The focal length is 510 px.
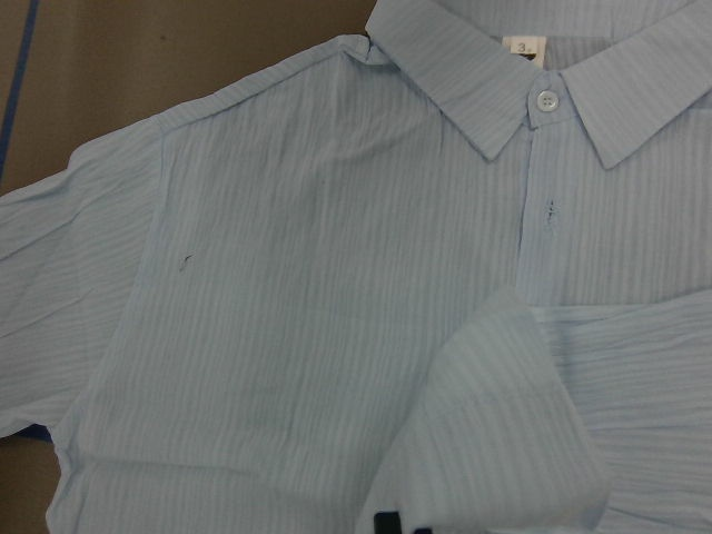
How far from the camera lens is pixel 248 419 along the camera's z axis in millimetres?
314

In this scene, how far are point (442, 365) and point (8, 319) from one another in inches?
12.10

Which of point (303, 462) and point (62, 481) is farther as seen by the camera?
point (62, 481)

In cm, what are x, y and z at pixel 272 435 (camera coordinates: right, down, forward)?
(-5.1, 10.2, 30.9)

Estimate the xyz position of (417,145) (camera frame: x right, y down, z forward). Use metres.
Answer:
(0.037, -0.074, 0.317)

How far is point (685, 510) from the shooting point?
258 millimetres

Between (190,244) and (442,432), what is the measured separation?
0.210m

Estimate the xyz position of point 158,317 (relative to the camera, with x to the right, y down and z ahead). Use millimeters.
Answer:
(-130, 34, 337)

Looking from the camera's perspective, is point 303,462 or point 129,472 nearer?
point 303,462

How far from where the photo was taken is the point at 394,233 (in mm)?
313

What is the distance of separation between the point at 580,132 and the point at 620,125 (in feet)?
0.070

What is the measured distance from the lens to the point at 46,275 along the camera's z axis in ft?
1.184

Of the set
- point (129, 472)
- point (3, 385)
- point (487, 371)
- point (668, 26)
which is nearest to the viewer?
point (487, 371)

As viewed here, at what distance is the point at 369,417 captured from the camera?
0.980ft

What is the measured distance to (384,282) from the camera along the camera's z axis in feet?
1.014

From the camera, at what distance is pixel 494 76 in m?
0.312

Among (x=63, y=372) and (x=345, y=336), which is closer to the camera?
(x=345, y=336)

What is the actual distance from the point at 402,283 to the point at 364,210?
51 millimetres

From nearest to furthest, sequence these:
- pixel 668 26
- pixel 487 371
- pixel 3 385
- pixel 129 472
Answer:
pixel 487 371, pixel 668 26, pixel 129 472, pixel 3 385

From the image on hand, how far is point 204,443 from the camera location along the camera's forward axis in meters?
0.317

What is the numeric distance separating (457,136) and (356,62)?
0.084 m

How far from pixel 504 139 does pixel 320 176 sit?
4.49 inches

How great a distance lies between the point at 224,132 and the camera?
0.349 meters
